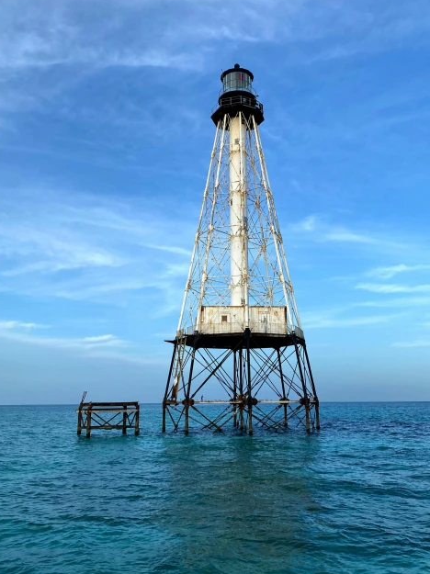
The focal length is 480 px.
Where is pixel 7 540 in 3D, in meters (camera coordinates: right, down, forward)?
(-5.52, 6.76, 13.09)

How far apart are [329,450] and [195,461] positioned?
9.55m

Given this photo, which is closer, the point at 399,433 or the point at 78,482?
the point at 78,482

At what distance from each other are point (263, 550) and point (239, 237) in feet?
92.1

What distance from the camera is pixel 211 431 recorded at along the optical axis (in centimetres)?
4354

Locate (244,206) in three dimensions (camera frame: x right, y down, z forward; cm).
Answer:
(243, -656, 3839)

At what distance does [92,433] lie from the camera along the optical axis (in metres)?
48.6

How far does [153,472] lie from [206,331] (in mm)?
13750

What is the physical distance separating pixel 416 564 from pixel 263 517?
189 inches

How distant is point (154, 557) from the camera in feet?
37.1

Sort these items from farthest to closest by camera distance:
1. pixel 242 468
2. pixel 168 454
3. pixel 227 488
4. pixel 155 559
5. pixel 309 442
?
pixel 309 442
pixel 168 454
pixel 242 468
pixel 227 488
pixel 155 559

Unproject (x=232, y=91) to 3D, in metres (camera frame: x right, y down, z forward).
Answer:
(1.56, -16.93, 40.83)

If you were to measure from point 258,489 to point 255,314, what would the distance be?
60.5ft

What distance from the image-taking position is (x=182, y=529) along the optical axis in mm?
13358

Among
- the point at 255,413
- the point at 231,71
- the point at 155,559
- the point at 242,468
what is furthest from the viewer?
the point at 255,413

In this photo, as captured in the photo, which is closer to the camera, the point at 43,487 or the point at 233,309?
the point at 43,487

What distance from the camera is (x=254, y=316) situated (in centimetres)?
3543

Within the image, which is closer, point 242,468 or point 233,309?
point 242,468

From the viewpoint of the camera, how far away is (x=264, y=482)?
19345 mm

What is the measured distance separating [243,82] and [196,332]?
22.6 meters

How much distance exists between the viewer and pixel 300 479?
2002 centimetres

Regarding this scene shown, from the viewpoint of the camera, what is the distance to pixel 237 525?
13.5 metres

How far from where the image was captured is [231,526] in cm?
1344
